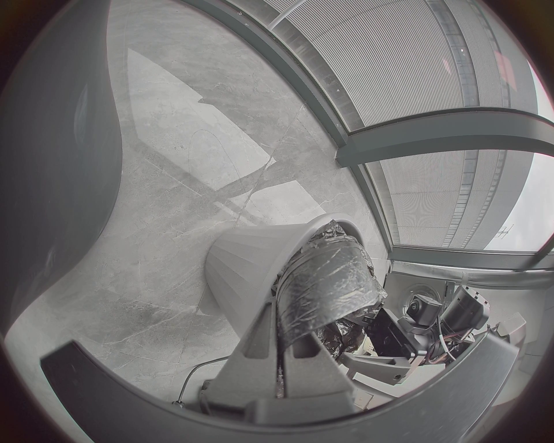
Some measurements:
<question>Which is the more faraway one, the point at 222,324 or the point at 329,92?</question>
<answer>Farther: the point at 329,92</answer>
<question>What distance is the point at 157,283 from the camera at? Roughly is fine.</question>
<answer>I'd estimate 22 centimeters.</answer>
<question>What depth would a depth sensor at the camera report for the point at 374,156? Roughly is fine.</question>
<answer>51 centimeters from the camera.</answer>
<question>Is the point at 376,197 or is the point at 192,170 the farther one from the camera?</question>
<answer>It's the point at 376,197.</answer>
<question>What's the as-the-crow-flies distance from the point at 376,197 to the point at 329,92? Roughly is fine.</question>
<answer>I get 70 centimeters.</answer>
